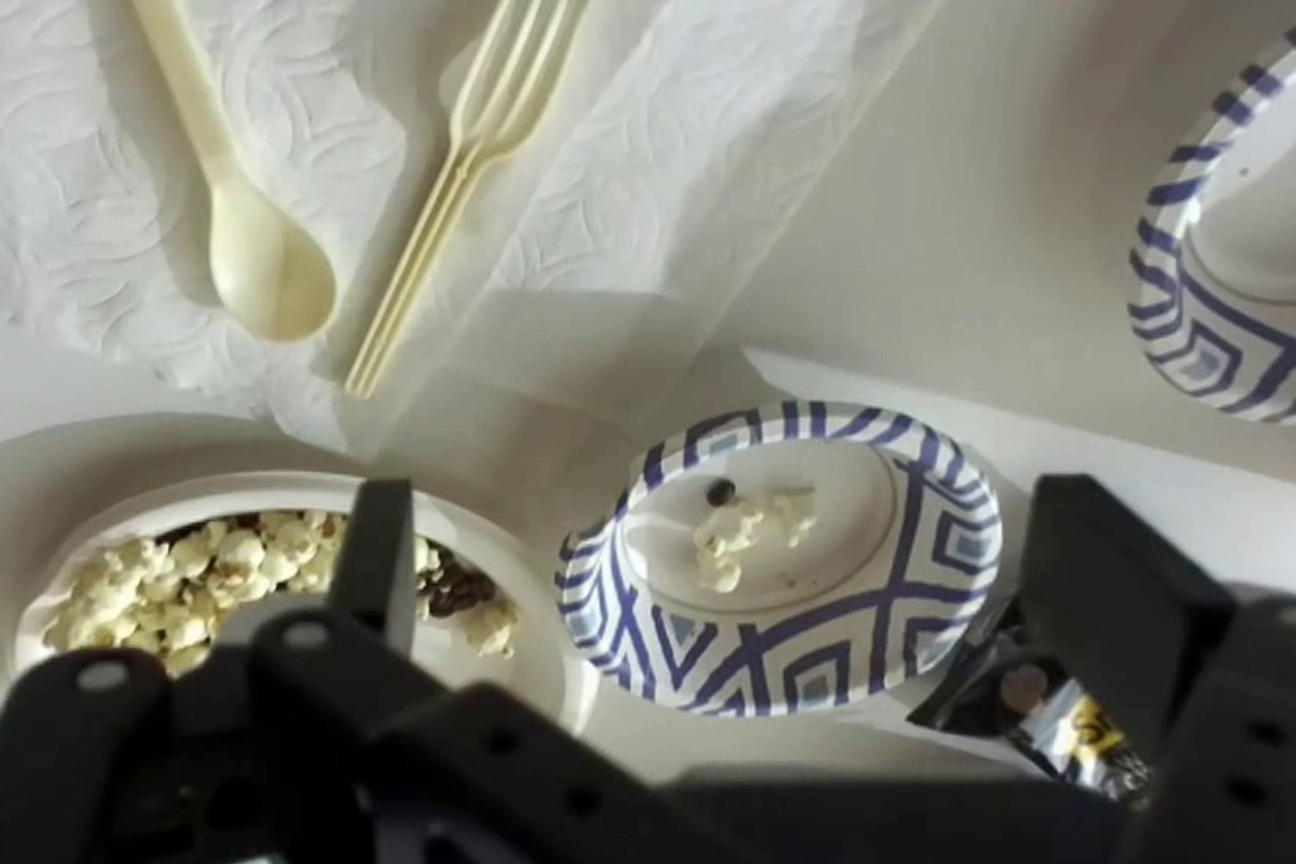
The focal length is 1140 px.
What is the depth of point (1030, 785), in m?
0.096
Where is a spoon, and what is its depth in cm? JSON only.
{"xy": [203, 117], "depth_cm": 30.0}
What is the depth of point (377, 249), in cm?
33.9
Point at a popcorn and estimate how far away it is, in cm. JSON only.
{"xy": [239, 565], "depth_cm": 39.8}
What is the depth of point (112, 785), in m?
0.093
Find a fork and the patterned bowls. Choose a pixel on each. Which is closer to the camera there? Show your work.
Fork: pixel (468, 159), depth ≈ 31.8 cm
Patterned bowls: pixel (815, 656), depth ≈ 42.9 cm
Depths: 31.8 < 42.9
Answer: fork
